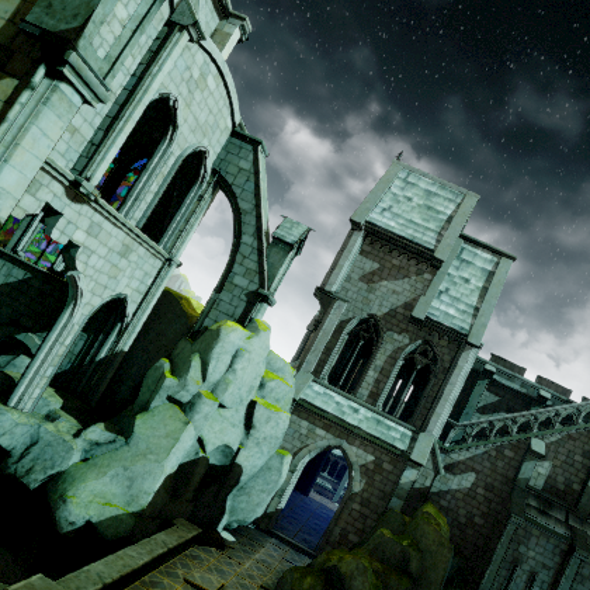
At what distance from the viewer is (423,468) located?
20504mm

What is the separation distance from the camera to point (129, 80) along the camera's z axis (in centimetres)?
1547

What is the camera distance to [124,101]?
15.3 m

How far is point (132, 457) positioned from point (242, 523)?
5.92 meters

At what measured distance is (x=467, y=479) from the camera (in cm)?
2056

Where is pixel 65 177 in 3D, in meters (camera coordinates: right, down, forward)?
(-6.35, -3.17, 14.32)

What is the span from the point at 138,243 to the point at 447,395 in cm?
1518

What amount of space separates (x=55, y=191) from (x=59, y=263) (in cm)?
774

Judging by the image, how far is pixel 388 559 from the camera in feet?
52.4

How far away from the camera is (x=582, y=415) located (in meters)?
20.3

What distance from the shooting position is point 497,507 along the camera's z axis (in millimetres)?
19876

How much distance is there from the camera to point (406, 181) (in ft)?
87.7

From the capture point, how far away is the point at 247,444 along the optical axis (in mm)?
17638

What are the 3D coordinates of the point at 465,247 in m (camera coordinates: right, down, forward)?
(9.96, -2.65, 25.50)

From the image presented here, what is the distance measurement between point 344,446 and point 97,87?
1727 centimetres

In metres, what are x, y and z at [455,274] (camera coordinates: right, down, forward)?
(8.98, -1.07, 24.29)

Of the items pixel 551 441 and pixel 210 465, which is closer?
pixel 210 465

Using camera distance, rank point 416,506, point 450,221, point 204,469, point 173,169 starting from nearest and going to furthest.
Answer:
1. point 204,469
2. point 173,169
3. point 416,506
4. point 450,221

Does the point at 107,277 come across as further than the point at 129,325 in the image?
No

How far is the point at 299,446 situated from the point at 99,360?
31.2 feet

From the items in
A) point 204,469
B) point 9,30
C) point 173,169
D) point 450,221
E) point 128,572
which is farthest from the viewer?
point 450,221

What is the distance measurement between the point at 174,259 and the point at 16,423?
8.28 metres

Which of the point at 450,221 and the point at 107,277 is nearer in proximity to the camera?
the point at 107,277
